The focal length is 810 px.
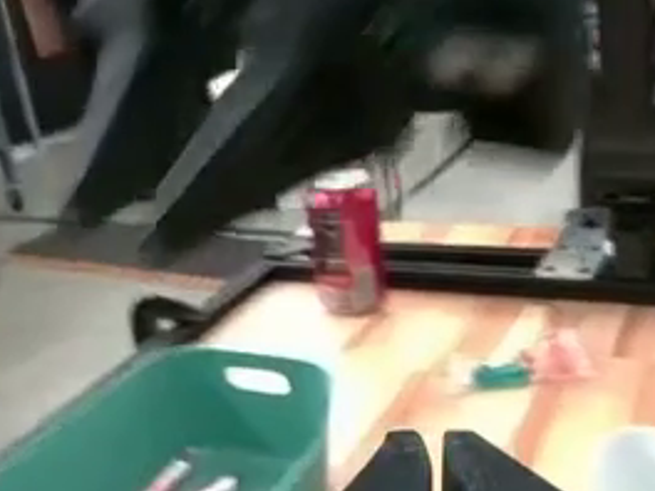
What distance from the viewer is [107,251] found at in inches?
147.20

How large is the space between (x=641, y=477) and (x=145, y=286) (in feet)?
10.015

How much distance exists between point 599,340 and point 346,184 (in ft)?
0.813

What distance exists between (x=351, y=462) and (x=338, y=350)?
16.0 cm

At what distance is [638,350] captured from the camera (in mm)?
606

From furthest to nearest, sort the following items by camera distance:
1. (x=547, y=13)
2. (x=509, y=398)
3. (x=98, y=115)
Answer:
(x=509, y=398)
(x=98, y=115)
(x=547, y=13)

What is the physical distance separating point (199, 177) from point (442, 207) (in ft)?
10.904

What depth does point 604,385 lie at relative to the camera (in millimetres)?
567

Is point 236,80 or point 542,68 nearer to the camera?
point 542,68

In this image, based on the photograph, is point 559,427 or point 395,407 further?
point 395,407

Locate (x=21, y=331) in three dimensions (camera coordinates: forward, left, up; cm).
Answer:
(302.9, 114.2, -32.5)

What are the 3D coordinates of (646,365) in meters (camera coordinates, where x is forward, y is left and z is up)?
(0.585, -0.239, -0.090)

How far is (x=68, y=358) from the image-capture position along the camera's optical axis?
9.057ft

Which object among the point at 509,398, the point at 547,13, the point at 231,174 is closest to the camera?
the point at 547,13

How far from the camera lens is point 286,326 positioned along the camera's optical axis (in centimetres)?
73.9

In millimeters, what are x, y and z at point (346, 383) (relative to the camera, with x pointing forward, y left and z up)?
(626, -15, -109)

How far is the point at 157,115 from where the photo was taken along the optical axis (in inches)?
9.74

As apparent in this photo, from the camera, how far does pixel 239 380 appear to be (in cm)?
53.4

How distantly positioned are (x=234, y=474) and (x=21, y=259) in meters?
3.577

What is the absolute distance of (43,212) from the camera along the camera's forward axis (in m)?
4.451

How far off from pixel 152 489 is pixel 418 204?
3.119m

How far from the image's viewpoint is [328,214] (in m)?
0.710

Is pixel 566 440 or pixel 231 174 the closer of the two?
pixel 231 174
